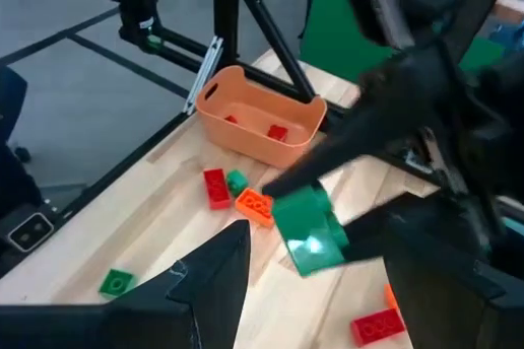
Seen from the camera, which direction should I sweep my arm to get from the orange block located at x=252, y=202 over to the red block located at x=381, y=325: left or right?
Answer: Right
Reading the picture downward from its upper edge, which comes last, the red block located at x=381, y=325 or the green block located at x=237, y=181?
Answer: The red block
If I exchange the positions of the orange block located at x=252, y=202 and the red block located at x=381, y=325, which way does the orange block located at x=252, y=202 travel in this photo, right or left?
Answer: Right
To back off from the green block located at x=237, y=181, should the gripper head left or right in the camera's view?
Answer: Right
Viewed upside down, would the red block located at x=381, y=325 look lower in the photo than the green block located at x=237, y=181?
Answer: No
